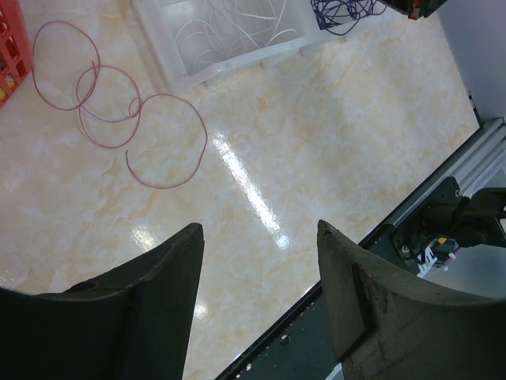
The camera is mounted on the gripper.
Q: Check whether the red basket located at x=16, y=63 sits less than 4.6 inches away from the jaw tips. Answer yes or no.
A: no
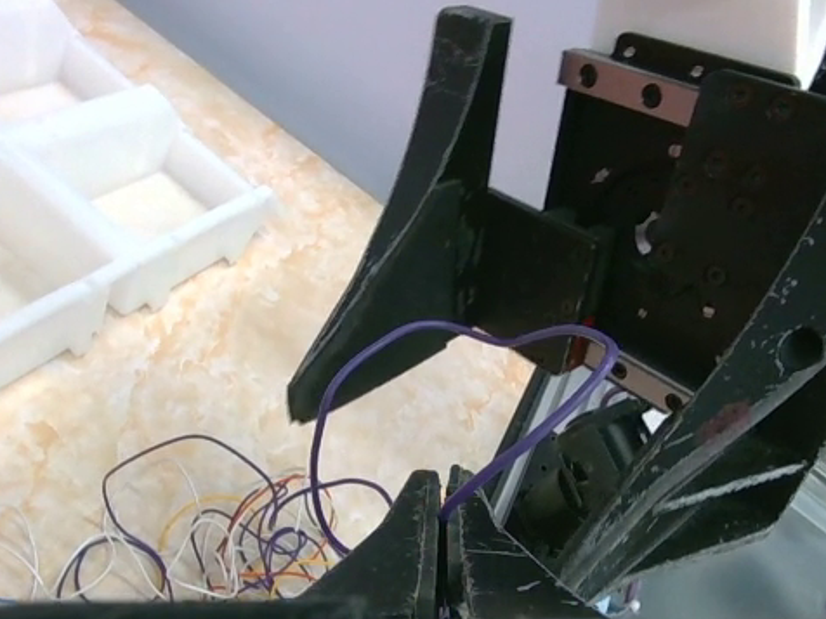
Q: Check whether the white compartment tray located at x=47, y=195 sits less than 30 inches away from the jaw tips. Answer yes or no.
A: yes
